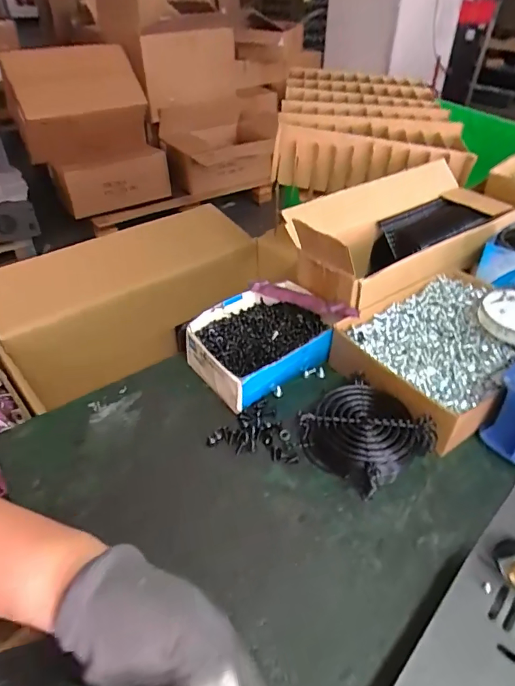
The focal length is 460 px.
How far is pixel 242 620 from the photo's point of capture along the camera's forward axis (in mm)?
327

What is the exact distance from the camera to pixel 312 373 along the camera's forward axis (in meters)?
0.515

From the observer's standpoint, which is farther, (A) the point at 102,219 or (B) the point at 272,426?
(A) the point at 102,219

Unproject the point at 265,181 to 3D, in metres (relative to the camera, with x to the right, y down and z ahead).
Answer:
(0.042, -0.837, 2.399)

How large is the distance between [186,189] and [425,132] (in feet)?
5.260

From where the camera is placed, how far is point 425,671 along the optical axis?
0.292m

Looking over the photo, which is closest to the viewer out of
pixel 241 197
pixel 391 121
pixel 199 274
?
pixel 391 121

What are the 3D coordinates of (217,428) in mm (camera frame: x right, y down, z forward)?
(-39, 83, 452)

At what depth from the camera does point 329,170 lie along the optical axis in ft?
2.482

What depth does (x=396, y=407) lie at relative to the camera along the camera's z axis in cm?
42.7

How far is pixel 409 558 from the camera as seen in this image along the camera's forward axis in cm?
36.1

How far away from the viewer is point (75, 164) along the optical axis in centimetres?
198.8

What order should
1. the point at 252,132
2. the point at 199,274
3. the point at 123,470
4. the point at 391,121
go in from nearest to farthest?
1. the point at 123,470
2. the point at 391,121
3. the point at 199,274
4. the point at 252,132

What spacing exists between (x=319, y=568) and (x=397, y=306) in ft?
0.988

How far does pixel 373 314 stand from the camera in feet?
1.694

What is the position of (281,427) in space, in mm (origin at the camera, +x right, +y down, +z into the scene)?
(23, 83, 454)

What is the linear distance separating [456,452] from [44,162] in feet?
7.198

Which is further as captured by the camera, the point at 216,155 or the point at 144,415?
the point at 216,155

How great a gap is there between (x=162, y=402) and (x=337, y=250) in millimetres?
237

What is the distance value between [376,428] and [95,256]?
2.279ft

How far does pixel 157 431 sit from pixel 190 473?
59 millimetres

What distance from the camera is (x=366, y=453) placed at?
15.73 inches

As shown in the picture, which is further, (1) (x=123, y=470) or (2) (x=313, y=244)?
(2) (x=313, y=244)
